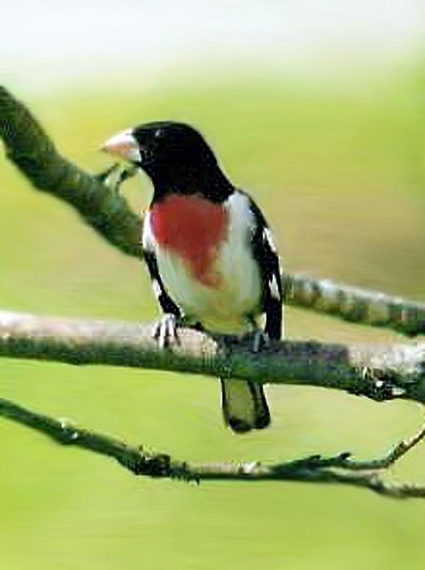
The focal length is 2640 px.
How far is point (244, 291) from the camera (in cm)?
143.8
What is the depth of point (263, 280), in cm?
143.0
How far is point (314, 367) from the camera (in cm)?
128.5
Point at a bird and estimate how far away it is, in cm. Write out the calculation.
Position in the image: (205, 252)
Opposite edges: (159, 122), (267, 424)
Size in the image = sqrt((267 - 159)**2 + (424 - 122)**2) = 321 px
Actual size ~ 17.3 cm
Depth = focal length * actual size / size in the image = 2640 * 17.3 / 321 = 142.3 cm
